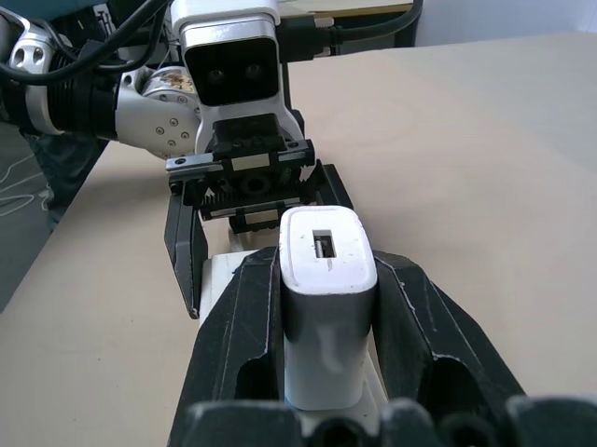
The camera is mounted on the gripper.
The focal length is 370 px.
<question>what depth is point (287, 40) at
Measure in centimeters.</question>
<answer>Close to 16.2 cm.</answer>
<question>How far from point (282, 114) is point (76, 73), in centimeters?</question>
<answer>9.1 cm or so.</answer>
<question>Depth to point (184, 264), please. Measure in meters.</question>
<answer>The depth is 0.148 m.</answer>
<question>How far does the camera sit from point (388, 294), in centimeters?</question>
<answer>I'd say 7.8 cm.</answer>
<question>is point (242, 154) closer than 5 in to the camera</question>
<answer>no</answer>
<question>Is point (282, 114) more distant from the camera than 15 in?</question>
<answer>no</answer>
